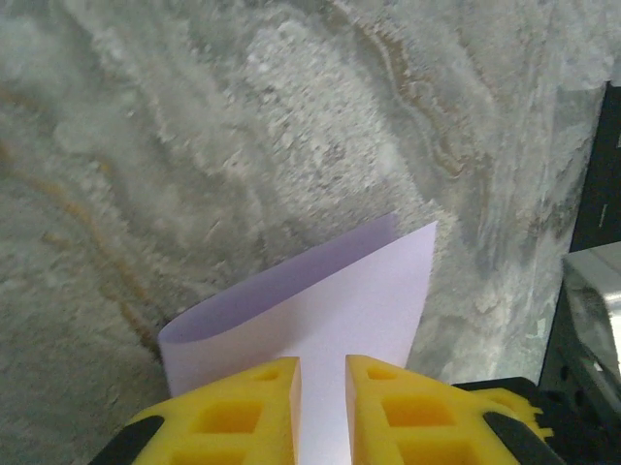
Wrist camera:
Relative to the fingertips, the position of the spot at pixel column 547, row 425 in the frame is lower.
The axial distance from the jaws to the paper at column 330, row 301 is 0.036 m.
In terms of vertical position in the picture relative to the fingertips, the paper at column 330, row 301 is further up.
